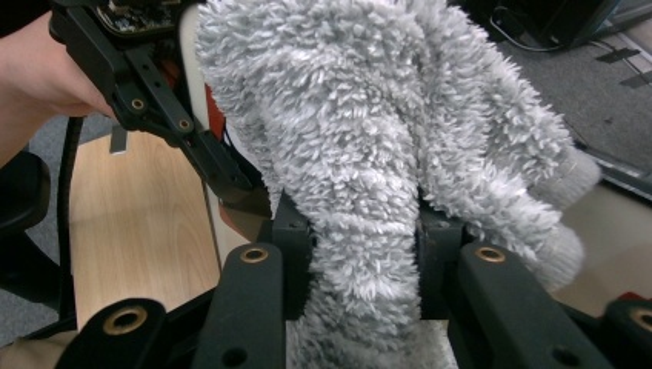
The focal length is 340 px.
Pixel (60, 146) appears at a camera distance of 123.9 cm.
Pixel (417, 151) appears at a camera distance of 8.2 cm.
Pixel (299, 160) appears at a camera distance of 8.0 cm.
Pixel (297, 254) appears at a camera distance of 7.8 cm.
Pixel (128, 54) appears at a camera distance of 16.5 cm.
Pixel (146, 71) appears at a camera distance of 16.8 cm.
